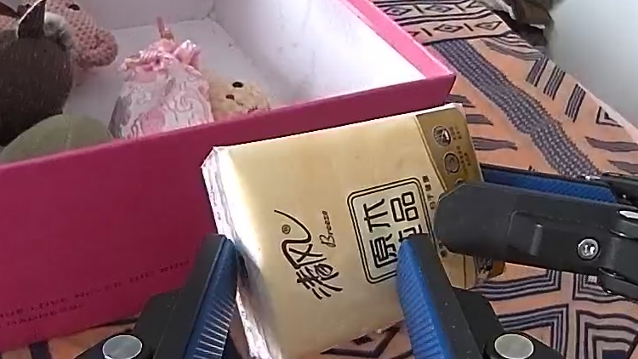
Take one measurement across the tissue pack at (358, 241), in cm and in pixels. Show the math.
True size: about 5.2 cm
Edge pixels: (330, 128), (380, 328)
Apparent size = sqrt((380 - 330)^2 + (328 - 128)^2) = 206 px
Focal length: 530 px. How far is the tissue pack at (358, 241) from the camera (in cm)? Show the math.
Distance = focal length * true size / apparent size = 530 * 5.2 / 206 = 13.4 cm
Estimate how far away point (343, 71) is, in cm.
30.5
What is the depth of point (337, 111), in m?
0.20
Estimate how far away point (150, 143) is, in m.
0.16
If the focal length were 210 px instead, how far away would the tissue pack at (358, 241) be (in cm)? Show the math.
Distance = focal length * true size / apparent size = 210 * 5.2 / 206 = 5.3 cm
